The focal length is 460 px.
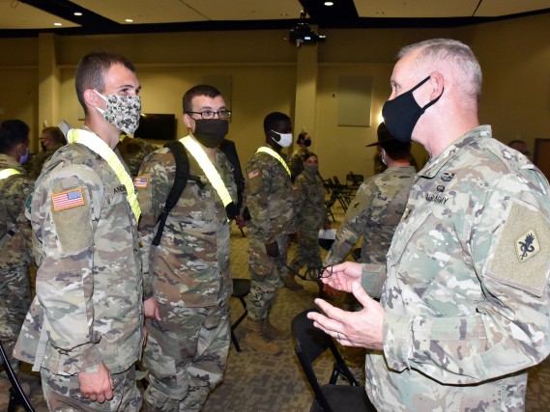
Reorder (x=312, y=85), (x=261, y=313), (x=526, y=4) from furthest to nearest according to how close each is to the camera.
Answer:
1. (x=312, y=85)
2. (x=526, y=4)
3. (x=261, y=313)

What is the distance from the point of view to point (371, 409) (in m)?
2.04

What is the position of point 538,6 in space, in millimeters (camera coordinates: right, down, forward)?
(5280, -4006, 9438)

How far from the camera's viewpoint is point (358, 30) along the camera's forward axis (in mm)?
12319

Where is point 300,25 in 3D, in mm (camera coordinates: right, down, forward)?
(523, -3774, 9712)

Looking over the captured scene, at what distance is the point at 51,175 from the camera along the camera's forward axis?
1.59 m

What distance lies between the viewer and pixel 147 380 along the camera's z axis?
2993 mm

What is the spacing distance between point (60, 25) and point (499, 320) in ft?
45.7

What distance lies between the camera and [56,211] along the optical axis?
4.96 feet

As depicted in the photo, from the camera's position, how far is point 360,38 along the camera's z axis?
1235 cm

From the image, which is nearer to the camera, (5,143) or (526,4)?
(5,143)

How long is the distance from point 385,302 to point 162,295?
131 centimetres

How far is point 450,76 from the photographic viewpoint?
1285mm

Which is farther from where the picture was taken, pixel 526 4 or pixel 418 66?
pixel 526 4

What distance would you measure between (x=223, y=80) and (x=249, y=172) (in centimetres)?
992

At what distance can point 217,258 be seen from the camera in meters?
2.44

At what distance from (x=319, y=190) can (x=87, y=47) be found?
1134 centimetres

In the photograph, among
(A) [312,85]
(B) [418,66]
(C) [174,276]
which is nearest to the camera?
(B) [418,66]

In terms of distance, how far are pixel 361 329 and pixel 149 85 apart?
13523 millimetres

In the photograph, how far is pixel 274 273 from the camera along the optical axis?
3.89 m

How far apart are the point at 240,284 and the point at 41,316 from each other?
2.14m

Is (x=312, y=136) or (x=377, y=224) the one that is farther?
(x=312, y=136)

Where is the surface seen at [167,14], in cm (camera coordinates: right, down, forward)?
(-253, -452, 1090)
